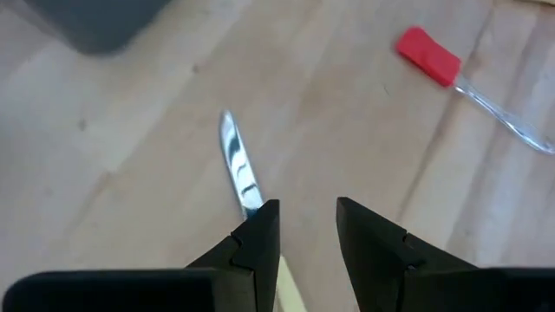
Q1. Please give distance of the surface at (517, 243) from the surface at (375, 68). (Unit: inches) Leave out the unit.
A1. 7.4

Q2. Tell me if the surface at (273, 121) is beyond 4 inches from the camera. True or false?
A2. true

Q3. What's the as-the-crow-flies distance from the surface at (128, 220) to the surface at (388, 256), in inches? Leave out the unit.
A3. 6.6

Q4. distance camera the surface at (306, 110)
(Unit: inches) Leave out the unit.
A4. 8.6

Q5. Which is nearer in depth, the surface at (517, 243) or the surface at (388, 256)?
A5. surface at (388, 256)

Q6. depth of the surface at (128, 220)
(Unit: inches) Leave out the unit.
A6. 7.1

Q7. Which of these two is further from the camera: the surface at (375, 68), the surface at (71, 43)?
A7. surface at (375, 68)

